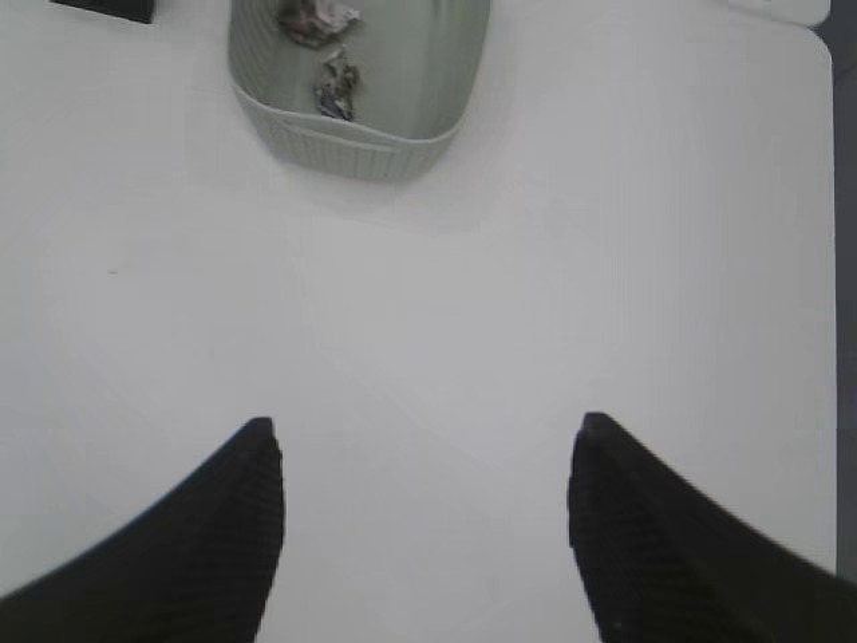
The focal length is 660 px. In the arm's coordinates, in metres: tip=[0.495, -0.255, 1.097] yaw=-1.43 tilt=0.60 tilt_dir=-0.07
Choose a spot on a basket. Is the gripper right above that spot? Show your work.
Basket: pixel (351, 134)
Spot straight below the gripper: (347, 411)
Gap right in the picture ≈ -0.002 m
Gap up in the picture ≈ 0.164 m
Picture right, in the arm's axes = (cos(yaw), sin(yaw)) = (cos(-1.43), sin(-1.43)) = (0.140, -0.990)
Picture up, in the arm's axes = (-sin(yaw), cos(yaw)) = (0.990, 0.140)
Move = gap right × picture right + gap up × picture up = -0.002 × (0.140, -0.990) + 0.164 × (0.990, 0.140) = (0.162, 0.025) m
Goal = tip + move = (0.495, -0.255) + (0.162, 0.025) = (0.657, -0.230) m
Length of the move = √(0.162² + 0.025²) = 0.164 m
Lined up (within 0.02 m)? 0.164 ≥ 0.02, so no
